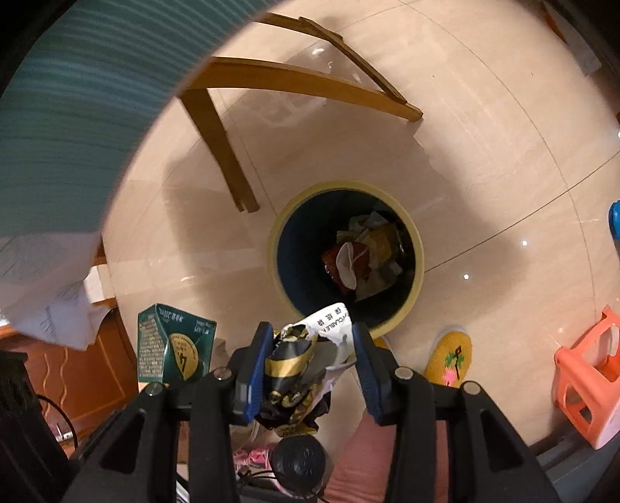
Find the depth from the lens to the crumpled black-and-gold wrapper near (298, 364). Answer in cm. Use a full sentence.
Relative to the camera, the crumpled black-and-gold wrapper near (298, 364) sits at a depth of 9.5 centimeters.
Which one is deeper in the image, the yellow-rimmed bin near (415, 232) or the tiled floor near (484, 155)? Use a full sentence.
When the tiled floor near (484, 155) and the yellow-rimmed bin near (415, 232) are compared by camera distance, the farther is the tiled floor.
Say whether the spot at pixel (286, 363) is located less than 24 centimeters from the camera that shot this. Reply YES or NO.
YES
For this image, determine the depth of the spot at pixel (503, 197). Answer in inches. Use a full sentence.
Looking through the camera, the spot at pixel (503, 197) is about 15.7 inches away.
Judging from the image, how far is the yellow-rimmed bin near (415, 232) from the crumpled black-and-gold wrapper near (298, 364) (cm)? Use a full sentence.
distance from the yellow-rimmed bin near (415, 232) to the crumpled black-and-gold wrapper near (298, 364) is roughly 25.2 centimeters
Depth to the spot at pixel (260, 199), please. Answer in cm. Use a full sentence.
From the lens, the spot at pixel (260, 199) is about 66.4 centimeters away.
